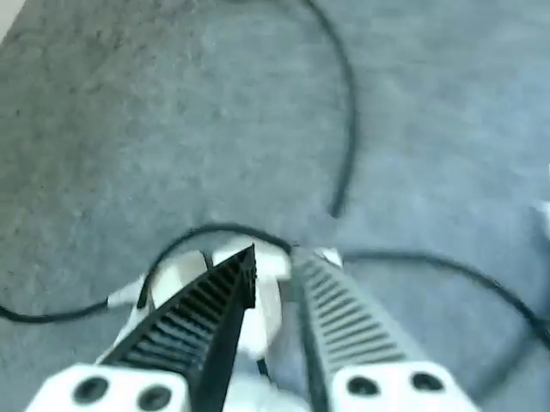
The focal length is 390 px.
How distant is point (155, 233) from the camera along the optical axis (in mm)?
233

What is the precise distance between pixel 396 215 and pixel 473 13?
0.10 m

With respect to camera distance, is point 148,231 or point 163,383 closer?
point 163,383

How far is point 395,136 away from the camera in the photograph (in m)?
0.19

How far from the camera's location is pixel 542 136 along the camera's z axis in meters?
0.17

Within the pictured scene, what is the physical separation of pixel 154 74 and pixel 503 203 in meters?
0.19

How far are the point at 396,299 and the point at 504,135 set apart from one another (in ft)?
0.30

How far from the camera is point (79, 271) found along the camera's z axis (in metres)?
0.25

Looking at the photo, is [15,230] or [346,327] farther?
[15,230]

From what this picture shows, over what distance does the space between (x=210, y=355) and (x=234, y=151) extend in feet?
0.47

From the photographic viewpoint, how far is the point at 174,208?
227 mm

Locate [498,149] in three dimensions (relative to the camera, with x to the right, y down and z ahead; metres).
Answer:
(0.102, -0.026, 0.178)

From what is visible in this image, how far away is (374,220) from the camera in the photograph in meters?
0.20

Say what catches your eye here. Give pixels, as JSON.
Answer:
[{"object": "black cord", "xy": [352, 129]}]

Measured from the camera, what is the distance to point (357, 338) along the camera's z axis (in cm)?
8.8

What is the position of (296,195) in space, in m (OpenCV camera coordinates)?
(0.012, -0.006, 0.206)

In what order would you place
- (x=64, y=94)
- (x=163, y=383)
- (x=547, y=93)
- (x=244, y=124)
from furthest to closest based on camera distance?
(x=64, y=94), (x=244, y=124), (x=547, y=93), (x=163, y=383)

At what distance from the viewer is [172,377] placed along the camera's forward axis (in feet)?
0.25
